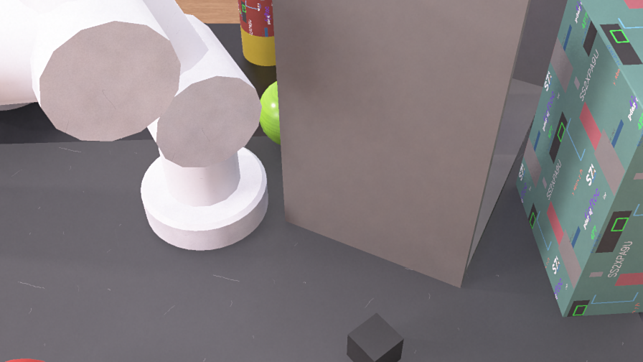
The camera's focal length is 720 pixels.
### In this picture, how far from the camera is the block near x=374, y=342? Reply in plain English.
Around 21.3 in.

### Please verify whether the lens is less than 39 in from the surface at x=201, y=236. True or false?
true

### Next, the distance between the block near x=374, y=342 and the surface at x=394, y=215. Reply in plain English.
It comes to 4.2 in.

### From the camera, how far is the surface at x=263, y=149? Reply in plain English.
I'd estimate 28.6 in.

